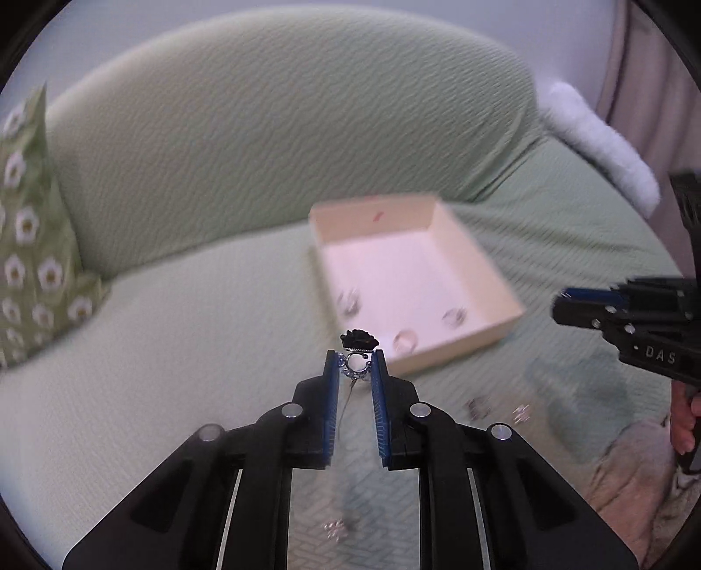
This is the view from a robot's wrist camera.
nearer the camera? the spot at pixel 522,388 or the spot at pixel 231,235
The spot at pixel 522,388, by the look of it.
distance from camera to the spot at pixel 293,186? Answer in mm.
The camera is 340 mm from the spot at pixel 293,186.
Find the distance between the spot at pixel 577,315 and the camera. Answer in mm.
The spot at pixel 577,315 sits about 122 mm away.
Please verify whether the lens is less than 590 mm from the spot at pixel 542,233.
Yes
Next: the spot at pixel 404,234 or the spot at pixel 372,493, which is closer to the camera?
I'd say the spot at pixel 372,493.
